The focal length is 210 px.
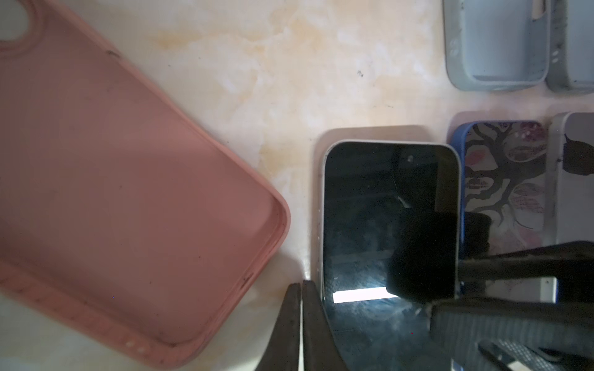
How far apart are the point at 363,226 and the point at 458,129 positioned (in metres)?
0.08

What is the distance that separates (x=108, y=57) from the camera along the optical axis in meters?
0.07

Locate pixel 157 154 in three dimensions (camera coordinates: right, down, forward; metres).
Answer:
(-0.055, -0.008, 0.079)

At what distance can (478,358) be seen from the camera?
7.9 cm

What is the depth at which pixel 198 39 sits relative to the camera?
0.269ft

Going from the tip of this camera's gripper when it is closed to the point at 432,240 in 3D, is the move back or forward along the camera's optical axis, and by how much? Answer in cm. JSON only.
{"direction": "forward", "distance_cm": 1.8}

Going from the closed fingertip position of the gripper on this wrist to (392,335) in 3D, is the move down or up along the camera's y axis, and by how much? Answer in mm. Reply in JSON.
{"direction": "down", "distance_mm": 28}

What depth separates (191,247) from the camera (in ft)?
0.28

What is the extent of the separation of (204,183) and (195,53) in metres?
0.05

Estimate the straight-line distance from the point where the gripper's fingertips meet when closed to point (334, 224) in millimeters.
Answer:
34

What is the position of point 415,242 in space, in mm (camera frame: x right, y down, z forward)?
(62, 32, 111)

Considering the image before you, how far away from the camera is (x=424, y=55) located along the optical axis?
0.12 metres

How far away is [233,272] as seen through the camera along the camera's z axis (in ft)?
0.29

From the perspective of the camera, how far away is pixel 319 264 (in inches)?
3.93

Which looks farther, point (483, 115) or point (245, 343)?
point (483, 115)

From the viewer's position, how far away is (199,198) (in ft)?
0.28

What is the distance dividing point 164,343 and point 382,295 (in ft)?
0.33

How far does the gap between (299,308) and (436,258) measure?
0.09 m

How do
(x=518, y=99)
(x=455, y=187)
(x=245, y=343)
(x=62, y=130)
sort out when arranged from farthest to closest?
(x=518, y=99)
(x=455, y=187)
(x=245, y=343)
(x=62, y=130)

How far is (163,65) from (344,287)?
118 millimetres

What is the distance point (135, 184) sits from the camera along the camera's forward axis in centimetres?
7.8

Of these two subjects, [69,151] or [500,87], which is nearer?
[69,151]

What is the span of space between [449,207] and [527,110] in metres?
0.10

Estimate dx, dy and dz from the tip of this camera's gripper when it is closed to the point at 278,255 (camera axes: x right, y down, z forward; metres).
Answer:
(-0.010, -0.017, 0.000)

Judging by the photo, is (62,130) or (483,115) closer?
(62,130)

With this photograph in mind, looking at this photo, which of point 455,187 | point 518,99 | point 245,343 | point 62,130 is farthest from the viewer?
point 518,99

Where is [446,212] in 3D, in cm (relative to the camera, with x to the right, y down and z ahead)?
(8.2, 1.8, 11.6)
